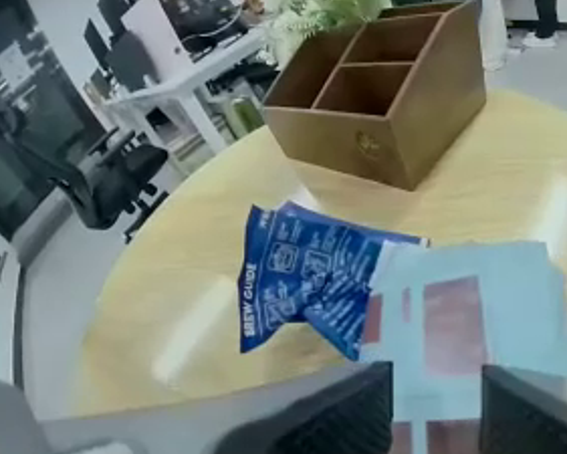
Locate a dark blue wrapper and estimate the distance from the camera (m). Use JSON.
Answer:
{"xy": [293, 275], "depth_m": 0.187}

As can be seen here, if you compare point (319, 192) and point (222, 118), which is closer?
point (319, 192)

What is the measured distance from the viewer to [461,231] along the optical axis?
7.36 inches

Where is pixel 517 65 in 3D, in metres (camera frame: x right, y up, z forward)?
(1.546, 1.215, 1.559)

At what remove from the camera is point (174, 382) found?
0.817ft

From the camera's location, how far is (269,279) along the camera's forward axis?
0.604 feet

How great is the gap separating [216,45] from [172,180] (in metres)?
1.368

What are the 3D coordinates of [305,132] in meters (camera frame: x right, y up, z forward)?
(0.018, 0.093, 0.304)

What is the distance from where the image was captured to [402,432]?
0.120 metres

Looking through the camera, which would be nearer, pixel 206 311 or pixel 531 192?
pixel 531 192

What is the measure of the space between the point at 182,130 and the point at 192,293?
2189 mm

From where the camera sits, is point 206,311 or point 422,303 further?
point 206,311

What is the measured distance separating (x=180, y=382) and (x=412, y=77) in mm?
292

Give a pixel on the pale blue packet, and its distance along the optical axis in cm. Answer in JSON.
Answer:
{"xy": [467, 297], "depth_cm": 13.4}

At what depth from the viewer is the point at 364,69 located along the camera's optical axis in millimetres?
251

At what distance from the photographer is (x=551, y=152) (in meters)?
0.179

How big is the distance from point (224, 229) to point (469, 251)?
26.3 centimetres

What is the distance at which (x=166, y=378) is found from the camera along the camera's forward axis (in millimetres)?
257

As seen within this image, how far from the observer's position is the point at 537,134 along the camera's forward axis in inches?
7.87
